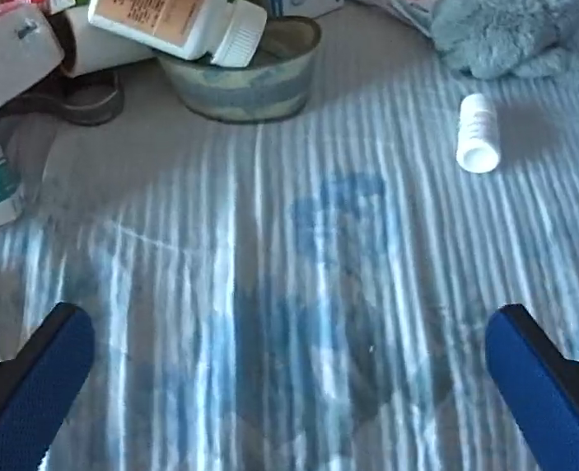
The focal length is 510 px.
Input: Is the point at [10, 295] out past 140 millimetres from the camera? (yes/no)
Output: Yes.
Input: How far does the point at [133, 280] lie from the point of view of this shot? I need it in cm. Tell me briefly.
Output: In this image, the depth of the point at [133, 280] is roughly 27.4 centimetres.
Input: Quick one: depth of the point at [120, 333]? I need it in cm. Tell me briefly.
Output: In camera coordinates, the point at [120, 333] has a depth of 25.9 centimetres.
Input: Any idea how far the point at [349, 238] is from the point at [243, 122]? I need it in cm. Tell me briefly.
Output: The estimated distance from the point at [243, 122] to the point at [349, 238] is 10.8 centimetres.
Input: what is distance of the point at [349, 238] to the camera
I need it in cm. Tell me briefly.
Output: The point at [349, 238] has a depth from the camera of 28.7 centimetres.
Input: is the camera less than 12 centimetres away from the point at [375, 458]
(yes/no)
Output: No.
